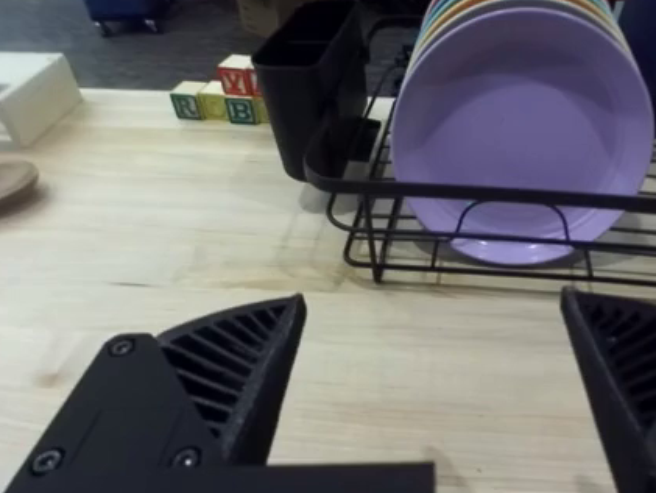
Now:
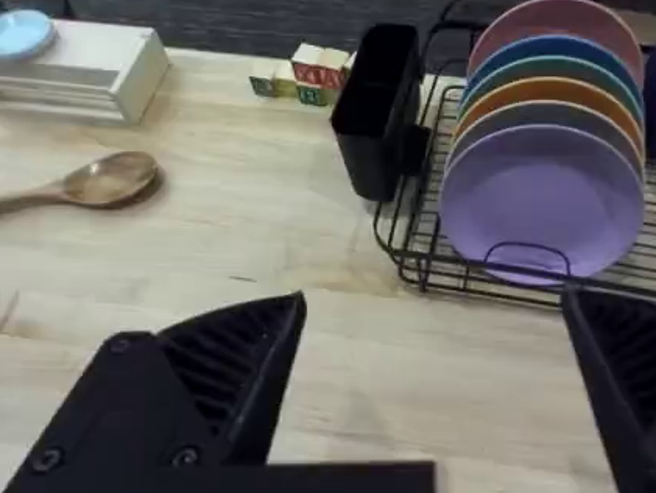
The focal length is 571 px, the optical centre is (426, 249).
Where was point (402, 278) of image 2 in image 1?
[350, 263]
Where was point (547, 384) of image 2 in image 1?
[563, 376]
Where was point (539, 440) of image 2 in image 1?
[565, 450]
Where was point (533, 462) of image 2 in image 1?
[562, 481]
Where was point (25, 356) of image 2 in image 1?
out of view
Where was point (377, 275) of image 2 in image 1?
[316, 270]
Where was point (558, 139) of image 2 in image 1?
[534, 41]
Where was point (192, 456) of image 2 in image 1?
on the gripper
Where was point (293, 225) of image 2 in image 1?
[208, 227]
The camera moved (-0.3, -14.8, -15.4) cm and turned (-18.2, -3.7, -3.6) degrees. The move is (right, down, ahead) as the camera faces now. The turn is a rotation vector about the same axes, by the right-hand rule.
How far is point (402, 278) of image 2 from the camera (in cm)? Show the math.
In image 1: (350, 263)
Lens distortion: small
Without the rotation = (350, 263) rotated by (18.2, 3.7, 3.6) degrees = (390, 73)
Disparity in y = 73 - 278 = -205 px
Pixels from centre = 73 - 249 = -176 px
Depth = (focal length * move down - pixels from centre * move ahead) / disparity = (571 * (-14.8) - (-176) * (-15.4)) / (-205) = (-8450.8 - 2710.4) / (-205) = -11161.2 / (-205) = 54.4 cm
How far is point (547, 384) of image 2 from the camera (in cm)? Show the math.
In image 1: (563, 376)
Lens distortion: small
Without the rotation = (563, 376) rotated by (18.2, 3.7, 3.6) degrees = (597, 203)
Disparity in y = 203 - 384 = -181 px
Pixels from centre = 203 - 249 = -46 px
Depth = (focal length * move down - pixels from centre * move ahead) / disparity = (571 * (-14.8) - (-46) * (-15.4)) / (-181) = (-8450.8 - 708.4) / (-181) = -9159.2 / (-181) = 50.6 cm
